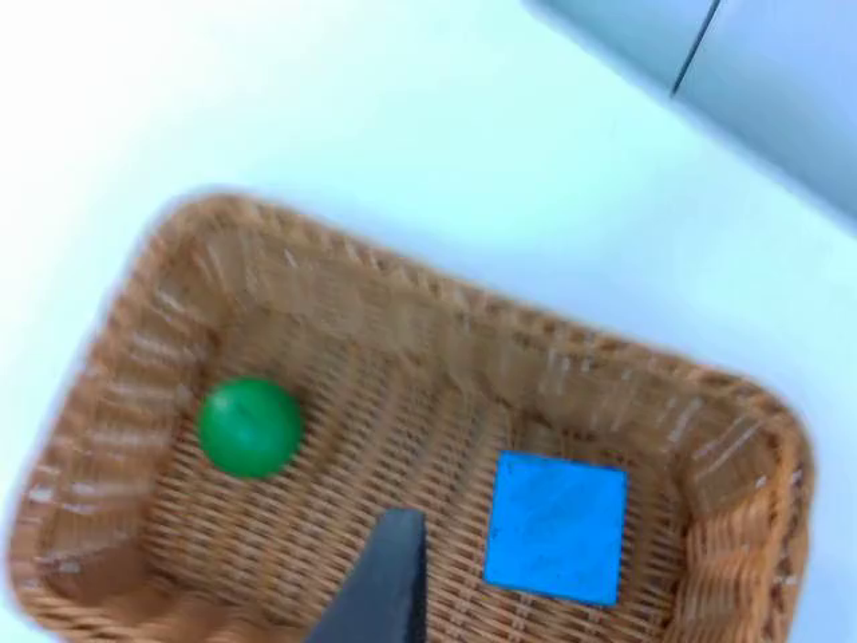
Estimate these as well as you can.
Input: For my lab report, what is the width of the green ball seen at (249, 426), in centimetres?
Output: 4.3 cm.
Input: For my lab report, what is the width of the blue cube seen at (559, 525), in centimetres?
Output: 4.9 cm.
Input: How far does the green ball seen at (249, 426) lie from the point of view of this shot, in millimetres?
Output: 334 mm.
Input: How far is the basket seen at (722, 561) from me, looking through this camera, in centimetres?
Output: 33.4 cm.
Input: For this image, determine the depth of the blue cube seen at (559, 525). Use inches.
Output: 11.9 in.
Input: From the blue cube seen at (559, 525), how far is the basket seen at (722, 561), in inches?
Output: 3.1 in.
